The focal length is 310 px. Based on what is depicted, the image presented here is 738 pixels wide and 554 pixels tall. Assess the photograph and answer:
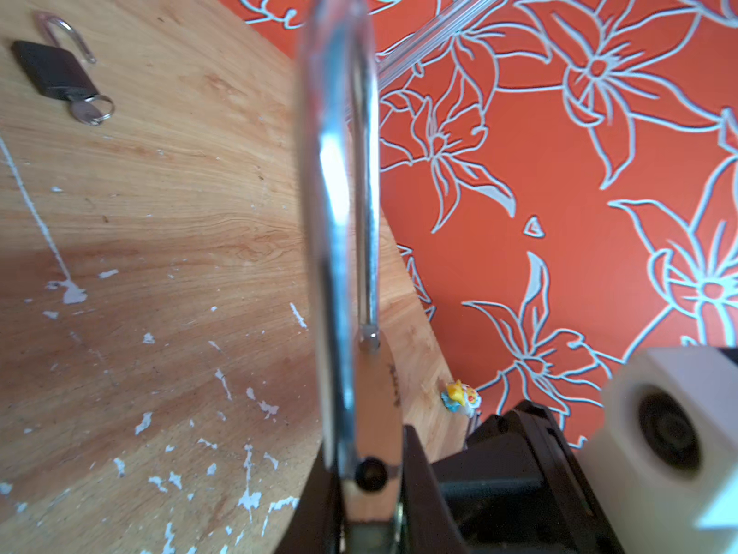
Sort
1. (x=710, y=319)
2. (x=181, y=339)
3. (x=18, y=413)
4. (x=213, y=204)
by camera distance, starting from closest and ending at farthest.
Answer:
1. (x=18, y=413)
2. (x=181, y=339)
3. (x=213, y=204)
4. (x=710, y=319)

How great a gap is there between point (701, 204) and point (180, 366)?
757 millimetres

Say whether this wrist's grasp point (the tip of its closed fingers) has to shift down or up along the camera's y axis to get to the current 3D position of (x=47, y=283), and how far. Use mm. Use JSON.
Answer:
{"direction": "up", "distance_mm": 45}

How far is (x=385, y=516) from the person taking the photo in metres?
0.07

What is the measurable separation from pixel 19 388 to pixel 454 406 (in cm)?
53.0

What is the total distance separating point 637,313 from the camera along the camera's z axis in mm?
564

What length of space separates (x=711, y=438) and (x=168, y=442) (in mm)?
231

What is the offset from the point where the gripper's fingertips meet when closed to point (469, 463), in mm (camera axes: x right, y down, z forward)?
(41, 21, 29)

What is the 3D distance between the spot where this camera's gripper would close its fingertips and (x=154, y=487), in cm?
14.7

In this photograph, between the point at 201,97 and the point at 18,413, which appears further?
the point at 201,97

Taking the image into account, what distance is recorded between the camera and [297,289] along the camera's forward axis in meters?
0.33

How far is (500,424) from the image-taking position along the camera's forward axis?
154mm

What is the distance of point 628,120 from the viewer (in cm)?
53.8

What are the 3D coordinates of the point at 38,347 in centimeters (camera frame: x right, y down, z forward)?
(-15.9, 3.2, 15.0)

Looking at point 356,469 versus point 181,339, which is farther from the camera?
point 181,339

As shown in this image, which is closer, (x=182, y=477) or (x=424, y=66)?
(x=182, y=477)

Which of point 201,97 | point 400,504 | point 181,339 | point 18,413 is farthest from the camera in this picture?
point 201,97

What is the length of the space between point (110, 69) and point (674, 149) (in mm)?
769

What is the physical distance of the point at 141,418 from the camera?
0.17 metres

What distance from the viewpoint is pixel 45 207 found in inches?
6.71

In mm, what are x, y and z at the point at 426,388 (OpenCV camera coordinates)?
(94, 169, 513)

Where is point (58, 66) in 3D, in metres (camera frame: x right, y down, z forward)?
(-0.197, -0.125, 0.191)

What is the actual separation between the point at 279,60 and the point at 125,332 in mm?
482

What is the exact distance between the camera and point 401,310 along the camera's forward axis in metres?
0.55

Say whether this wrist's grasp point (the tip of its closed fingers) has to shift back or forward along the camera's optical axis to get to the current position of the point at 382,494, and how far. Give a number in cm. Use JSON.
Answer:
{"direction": "back", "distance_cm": 2.9}

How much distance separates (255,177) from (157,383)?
0.723 feet

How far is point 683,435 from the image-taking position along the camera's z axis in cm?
8.7
